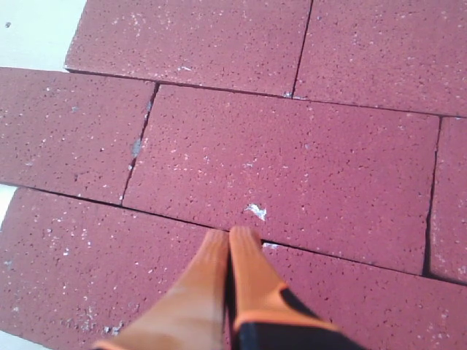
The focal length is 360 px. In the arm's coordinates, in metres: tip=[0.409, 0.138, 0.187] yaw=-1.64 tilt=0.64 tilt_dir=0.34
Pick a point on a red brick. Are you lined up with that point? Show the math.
Red brick: at (339, 175)
Going straight down, the gripper lands at: (286, 249)
Error right in the image ≈ 0.040 m
Error up in the image ≈ 0.056 m
Image right, in the arm's axes = (cos(yaw), sin(yaw)) = (cos(-1.64), sin(-1.64)) = (-0.069, -0.998)
Image up, in the arm's axes = (-sin(yaw), cos(yaw)) = (0.998, -0.069)
Move = error right × image right + error up × image up = 0.040 × (-0.069, -0.998) + 0.056 × (0.998, -0.069) = (0.053, -0.044) m
Goal = tip + move = (0.409, 0.138) + (0.053, -0.044) = (0.462, 0.094) m
Length of the move = √(0.053² + (-0.044)²) = 0.069 m
Lined up (within 0.02 m)? 0.069 ≥ 0.02, so no
